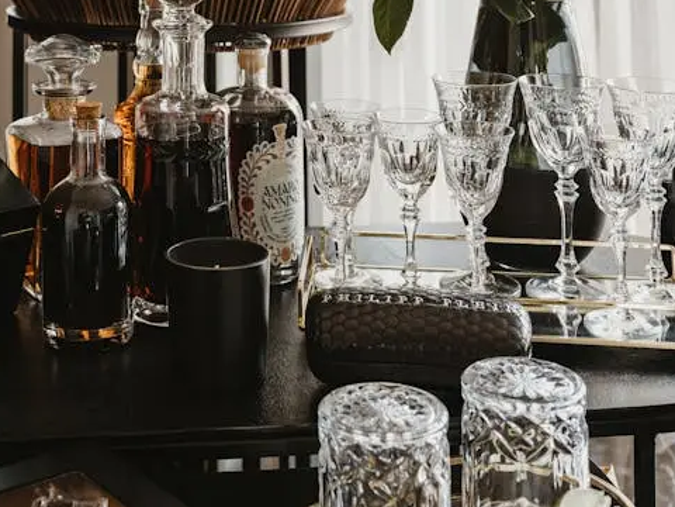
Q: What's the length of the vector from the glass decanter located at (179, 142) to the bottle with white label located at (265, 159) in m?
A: 0.10
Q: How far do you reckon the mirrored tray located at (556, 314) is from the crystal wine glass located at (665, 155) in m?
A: 0.14
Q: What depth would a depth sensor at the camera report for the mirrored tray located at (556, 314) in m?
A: 1.35
